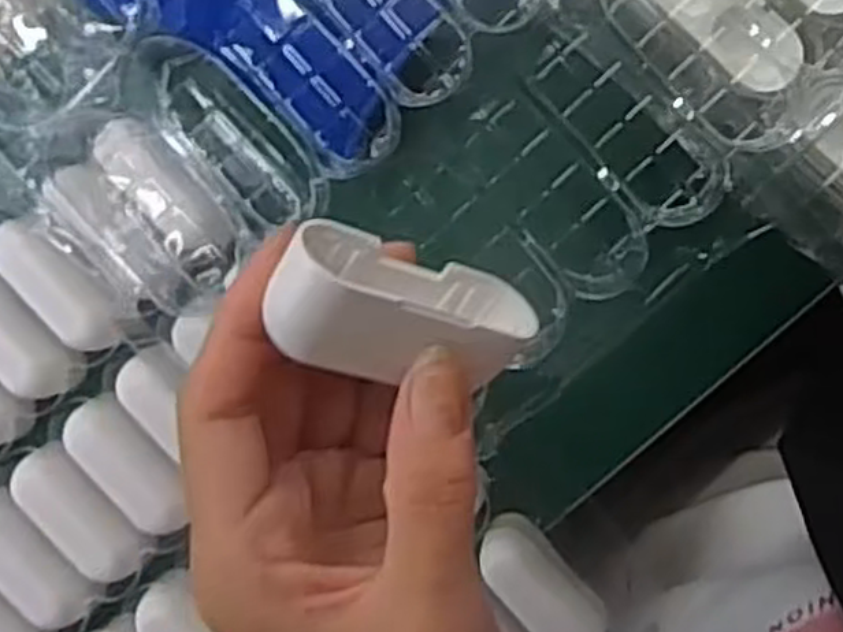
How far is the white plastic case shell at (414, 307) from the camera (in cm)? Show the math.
Edge pixels: (271, 276), (515, 359)
Actual span ≈ 6.1 cm
Apparent span = √((515 - 271)² + (359 - 276)²) = 258 px
Focal length ≈ 1000 px
Depth = focal length · actual span / apparent span = 1000 · 6.1 / 258 = 23.6 cm
